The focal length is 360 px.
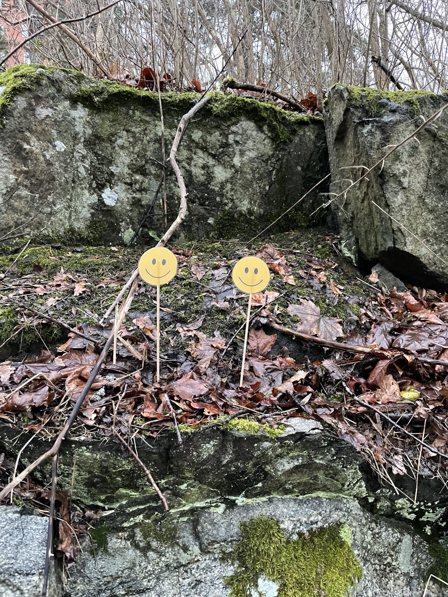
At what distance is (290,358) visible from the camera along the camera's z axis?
2268 millimetres

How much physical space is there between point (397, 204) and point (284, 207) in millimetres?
1123

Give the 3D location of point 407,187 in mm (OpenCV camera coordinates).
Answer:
(1629, -981, 3170)

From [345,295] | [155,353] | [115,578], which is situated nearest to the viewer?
[115,578]

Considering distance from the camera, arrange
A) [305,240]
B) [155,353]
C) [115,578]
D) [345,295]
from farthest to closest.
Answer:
1. [305,240]
2. [345,295]
3. [155,353]
4. [115,578]

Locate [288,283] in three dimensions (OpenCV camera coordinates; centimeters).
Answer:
(51, -12, 284)

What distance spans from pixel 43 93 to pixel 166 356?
2.72 metres

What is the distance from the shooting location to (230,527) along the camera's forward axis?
178 centimetres

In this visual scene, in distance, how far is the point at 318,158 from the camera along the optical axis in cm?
382

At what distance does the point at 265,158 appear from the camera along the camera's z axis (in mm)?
3686

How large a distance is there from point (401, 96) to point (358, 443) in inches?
122

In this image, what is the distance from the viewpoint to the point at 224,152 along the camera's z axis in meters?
3.63

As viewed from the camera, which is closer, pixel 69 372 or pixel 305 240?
pixel 69 372

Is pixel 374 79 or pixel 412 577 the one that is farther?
pixel 374 79

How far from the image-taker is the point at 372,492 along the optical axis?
1.88 m

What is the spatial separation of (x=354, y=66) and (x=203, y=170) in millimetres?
2328

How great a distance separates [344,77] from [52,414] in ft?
14.6

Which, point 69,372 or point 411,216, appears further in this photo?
point 411,216

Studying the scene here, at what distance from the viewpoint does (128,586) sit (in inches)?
65.6

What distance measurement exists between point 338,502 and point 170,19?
4.46 meters

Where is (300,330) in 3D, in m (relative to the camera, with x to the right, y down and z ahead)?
(0.51, 0.22, 2.41)

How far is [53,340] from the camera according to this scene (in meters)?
2.28

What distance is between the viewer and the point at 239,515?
1797 millimetres
